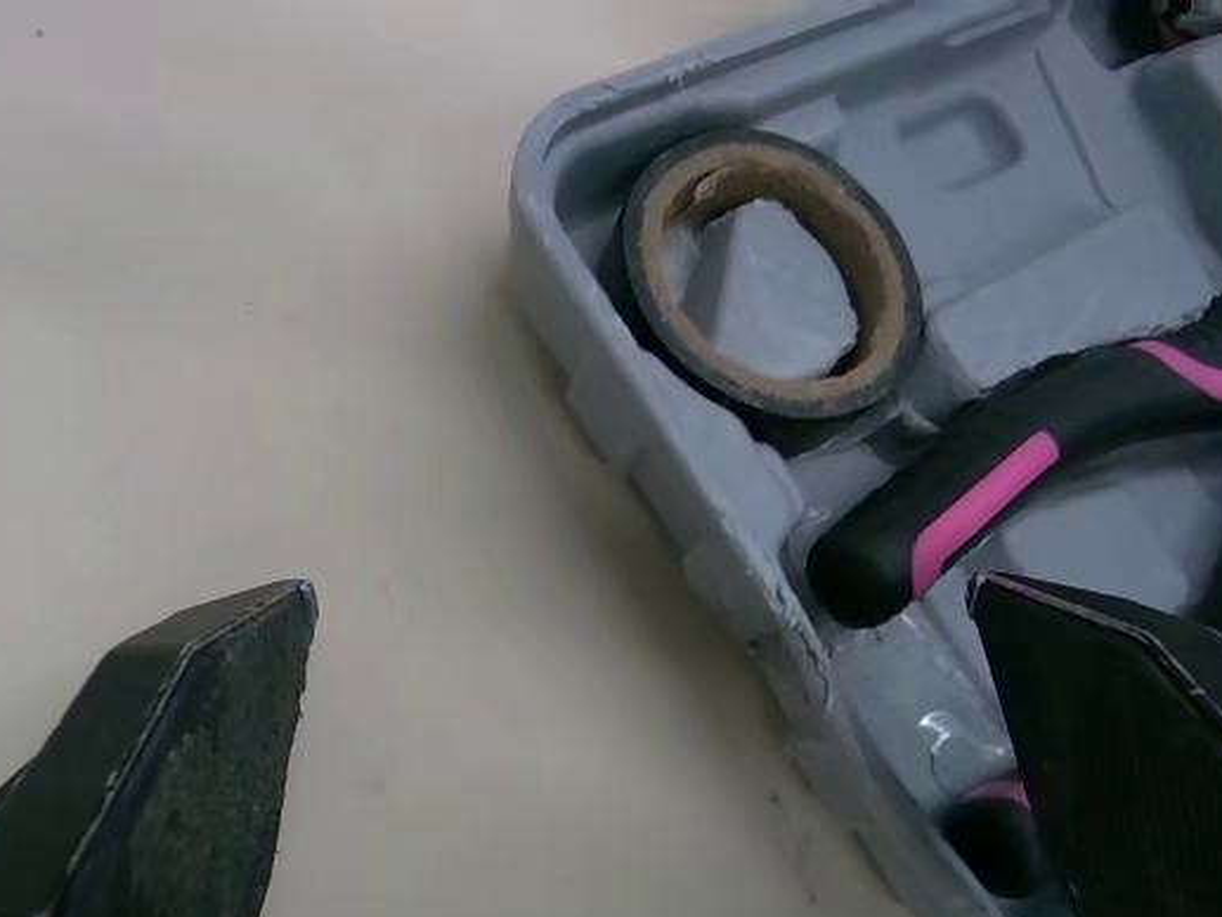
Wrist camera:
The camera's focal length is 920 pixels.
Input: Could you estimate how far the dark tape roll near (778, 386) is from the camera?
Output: roughly 0.115 meters
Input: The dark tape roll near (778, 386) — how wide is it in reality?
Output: roughly 0.042 meters
